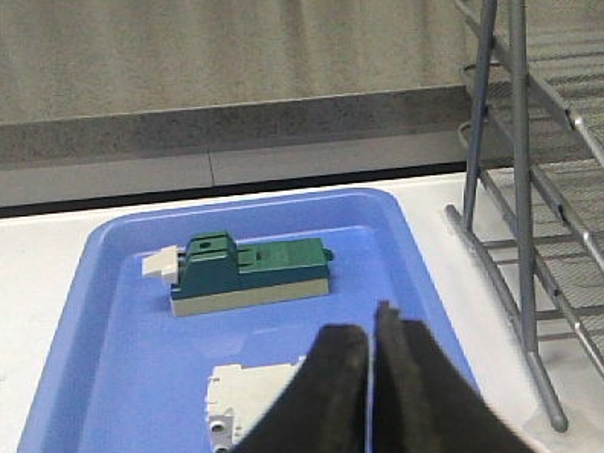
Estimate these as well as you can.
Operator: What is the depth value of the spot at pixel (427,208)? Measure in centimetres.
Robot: approx. 70.0 centimetres
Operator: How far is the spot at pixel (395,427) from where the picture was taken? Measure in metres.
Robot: approx. 0.092 metres
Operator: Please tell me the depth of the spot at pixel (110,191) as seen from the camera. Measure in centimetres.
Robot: approx. 76.1 centimetres
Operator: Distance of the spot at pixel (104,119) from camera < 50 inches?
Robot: yes
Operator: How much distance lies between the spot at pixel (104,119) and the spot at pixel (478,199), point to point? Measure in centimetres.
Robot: approx. 35.4 centimetres
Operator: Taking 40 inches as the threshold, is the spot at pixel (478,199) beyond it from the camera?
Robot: no
